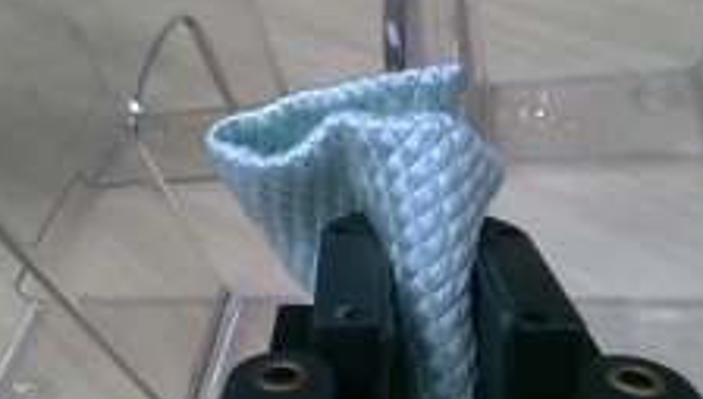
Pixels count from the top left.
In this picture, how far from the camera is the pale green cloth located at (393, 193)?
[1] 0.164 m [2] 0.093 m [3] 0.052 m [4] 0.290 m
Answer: [2]
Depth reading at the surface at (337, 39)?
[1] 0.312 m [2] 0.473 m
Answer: [1]
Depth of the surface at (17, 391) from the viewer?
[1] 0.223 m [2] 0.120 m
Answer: [1]
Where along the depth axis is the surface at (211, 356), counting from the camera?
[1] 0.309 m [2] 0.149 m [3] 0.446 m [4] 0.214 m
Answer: [4]
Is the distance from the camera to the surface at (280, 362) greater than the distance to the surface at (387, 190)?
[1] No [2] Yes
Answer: [1]
